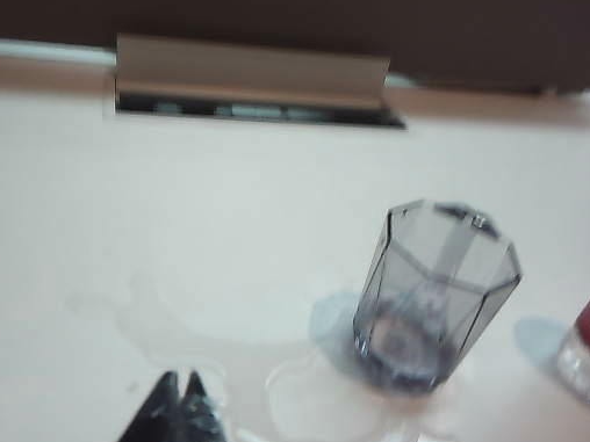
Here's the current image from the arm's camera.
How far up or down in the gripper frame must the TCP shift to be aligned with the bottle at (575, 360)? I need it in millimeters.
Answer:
Down: 231 millimeters
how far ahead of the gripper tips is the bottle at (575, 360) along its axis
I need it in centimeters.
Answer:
22.2 centimeters
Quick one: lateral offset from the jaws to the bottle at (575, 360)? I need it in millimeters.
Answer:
Right: 265 millimeters
